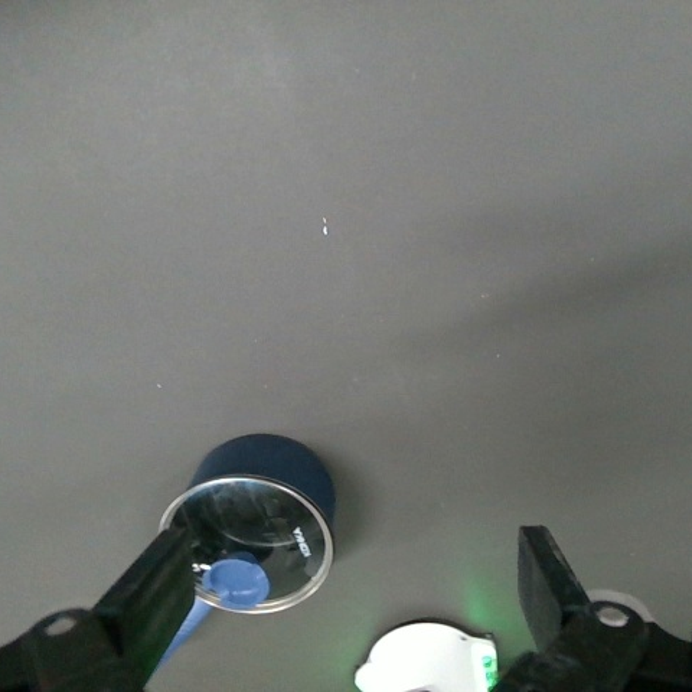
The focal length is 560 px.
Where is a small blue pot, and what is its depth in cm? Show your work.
Pixel: (265, 473)
Edges: (217, 447), (298, 601)
Apparent span = sqrt((298 - 217)**2 + (601 - 447)**2) = 174 px
Real span ~ 17.8 cm
Depth = focal length * real span / apparent span = 560 * 17.8 / 174 = 57.3 cm
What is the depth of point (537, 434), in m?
0.604
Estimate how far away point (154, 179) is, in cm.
49.6
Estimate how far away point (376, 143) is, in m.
0.487
